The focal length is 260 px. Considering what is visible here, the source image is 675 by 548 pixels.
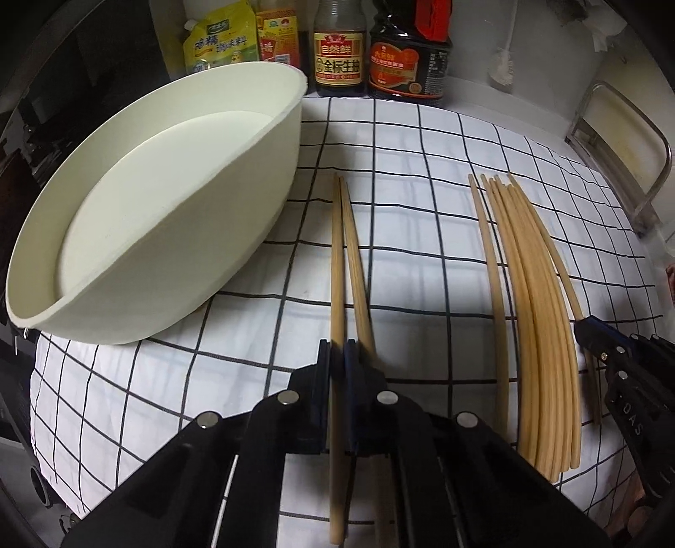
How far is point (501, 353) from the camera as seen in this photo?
0.123m

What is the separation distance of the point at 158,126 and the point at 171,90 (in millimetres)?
48

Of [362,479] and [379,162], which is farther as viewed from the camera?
[379,162]

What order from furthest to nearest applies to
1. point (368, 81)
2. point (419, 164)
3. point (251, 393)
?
point (368, 81)
point (419, 164)
point (251, 393)

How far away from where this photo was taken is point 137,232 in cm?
6.5

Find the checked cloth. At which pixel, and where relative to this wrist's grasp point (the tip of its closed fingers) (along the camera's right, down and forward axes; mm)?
[422,139], offset (84, -176, 86)

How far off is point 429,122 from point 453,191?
0.099 metres

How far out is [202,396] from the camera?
11.6 cm

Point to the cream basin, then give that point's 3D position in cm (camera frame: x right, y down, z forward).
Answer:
[236,202], at (-4.1, -3.3, 9.7)

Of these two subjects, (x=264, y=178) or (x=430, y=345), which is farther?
(x=430, y=345)

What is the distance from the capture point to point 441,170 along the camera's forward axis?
19.6cm

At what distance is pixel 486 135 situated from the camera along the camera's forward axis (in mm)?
212

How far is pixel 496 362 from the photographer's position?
0.122m

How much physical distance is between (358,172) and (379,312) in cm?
11.9

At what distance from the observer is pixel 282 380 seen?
0.401ft

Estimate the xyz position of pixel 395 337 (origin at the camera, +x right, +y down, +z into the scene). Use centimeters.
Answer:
(3.1, 2.9, 13.2)

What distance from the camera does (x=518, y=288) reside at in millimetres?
140

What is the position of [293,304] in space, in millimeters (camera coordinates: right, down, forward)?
(-24, 11, 142)

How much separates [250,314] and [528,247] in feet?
0.649
